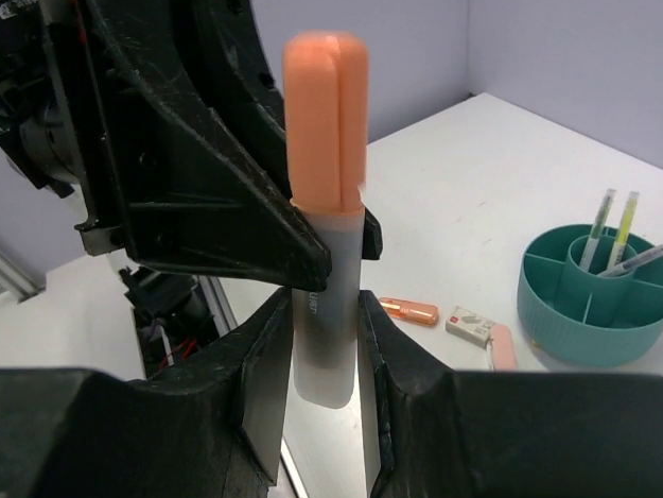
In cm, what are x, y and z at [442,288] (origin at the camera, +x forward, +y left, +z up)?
(57.1, -15.4, -5.4)

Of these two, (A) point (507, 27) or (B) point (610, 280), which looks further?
(A) point (507, 27)

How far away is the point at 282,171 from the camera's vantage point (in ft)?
0.47

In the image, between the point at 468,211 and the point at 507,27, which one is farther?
the point at 507,27

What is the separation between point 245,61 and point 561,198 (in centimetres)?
62.8

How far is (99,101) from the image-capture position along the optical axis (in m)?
0.14

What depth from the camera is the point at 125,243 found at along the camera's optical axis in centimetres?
15.9

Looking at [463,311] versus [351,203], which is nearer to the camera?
[351,203]

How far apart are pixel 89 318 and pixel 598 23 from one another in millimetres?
933

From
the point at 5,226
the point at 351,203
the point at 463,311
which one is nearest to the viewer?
the point at 351,203

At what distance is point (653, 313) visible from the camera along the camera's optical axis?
40.8cm

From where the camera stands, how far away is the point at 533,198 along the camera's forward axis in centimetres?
65.7

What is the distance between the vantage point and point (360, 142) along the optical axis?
0.11m

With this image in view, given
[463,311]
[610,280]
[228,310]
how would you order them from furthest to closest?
[228,310] → [463,311] → [610,280]

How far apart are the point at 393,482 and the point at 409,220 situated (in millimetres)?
634

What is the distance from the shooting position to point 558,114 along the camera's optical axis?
77.9cm

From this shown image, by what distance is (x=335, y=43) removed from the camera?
10.0 cm

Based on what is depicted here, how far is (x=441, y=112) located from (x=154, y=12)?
85.6cm

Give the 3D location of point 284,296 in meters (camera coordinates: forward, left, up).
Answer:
(0.135, 0.015, -0.015)

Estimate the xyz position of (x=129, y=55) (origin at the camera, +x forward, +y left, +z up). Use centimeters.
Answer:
(12.7, 6.2, 5.9)

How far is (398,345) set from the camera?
0.304 ft

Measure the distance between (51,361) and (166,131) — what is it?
639 millimetres

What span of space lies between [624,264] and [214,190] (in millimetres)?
414
